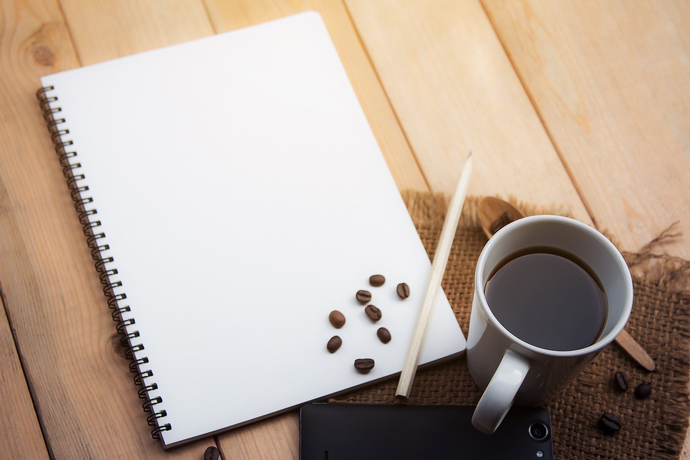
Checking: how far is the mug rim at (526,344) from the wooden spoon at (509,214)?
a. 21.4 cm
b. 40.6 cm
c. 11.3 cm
c
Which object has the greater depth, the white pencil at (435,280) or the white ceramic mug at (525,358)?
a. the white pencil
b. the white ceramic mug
a
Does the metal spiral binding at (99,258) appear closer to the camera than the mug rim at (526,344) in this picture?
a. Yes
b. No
b
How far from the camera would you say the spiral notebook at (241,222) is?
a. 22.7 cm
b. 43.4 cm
b
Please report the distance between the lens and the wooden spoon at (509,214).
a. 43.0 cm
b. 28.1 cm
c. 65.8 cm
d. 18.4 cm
a
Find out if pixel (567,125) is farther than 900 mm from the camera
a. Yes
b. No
b
